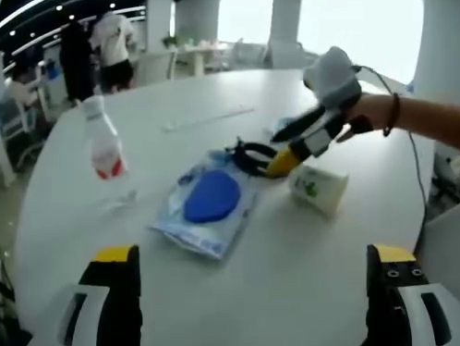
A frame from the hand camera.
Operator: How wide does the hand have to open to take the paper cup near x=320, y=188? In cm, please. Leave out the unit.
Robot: 5.5
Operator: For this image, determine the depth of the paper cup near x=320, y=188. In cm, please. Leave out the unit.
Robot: 26.8
